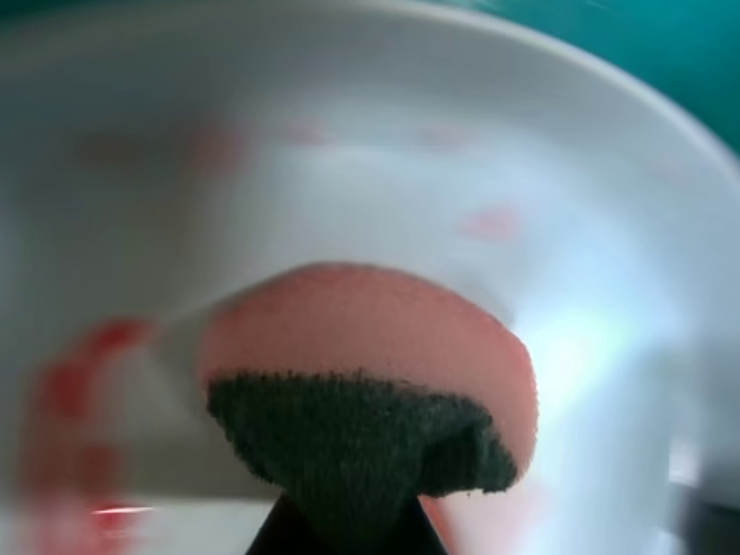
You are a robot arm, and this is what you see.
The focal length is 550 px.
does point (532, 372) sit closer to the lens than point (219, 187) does no
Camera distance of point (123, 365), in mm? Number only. 84
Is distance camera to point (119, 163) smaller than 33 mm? no
